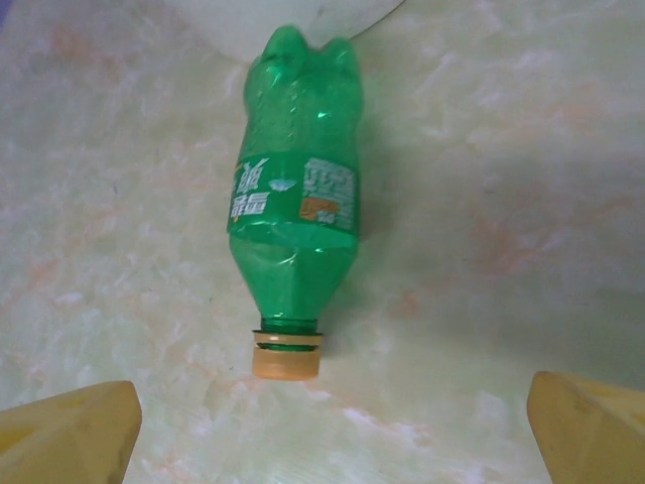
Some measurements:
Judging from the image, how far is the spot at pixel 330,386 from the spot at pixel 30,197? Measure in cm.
32.6 cm.
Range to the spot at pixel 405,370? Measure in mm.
180 mm.
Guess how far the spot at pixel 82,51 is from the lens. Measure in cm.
37.7 cm.
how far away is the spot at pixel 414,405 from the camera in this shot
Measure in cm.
17.4 cm.
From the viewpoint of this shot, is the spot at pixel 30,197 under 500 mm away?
Yes.
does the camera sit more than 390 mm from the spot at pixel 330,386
No.
